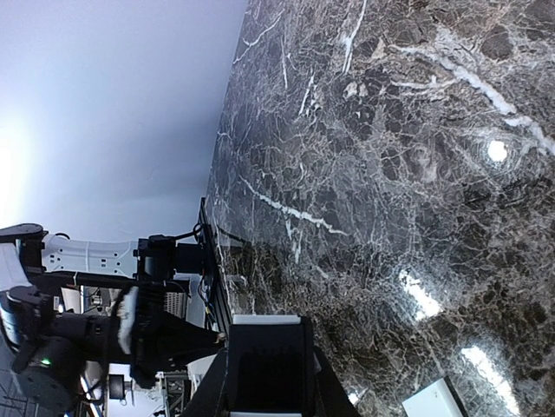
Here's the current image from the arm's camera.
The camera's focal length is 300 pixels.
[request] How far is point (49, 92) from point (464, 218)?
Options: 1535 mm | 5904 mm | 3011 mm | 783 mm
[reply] 783 mm
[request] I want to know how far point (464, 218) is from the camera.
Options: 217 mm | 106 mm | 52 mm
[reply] 106 mm
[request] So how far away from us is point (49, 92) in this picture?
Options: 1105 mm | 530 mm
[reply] 530 mm
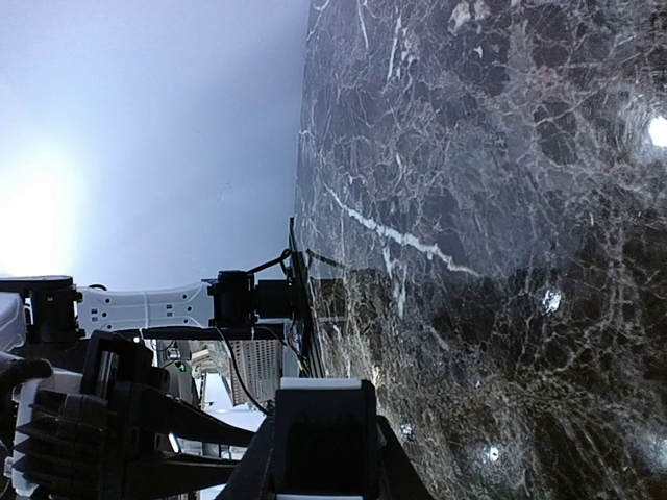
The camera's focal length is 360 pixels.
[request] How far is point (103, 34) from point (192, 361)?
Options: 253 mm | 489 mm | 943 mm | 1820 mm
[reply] 943 mm
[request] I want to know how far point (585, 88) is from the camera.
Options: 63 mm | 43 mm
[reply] 63 mm
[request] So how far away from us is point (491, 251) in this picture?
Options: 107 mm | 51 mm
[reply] 107 mm
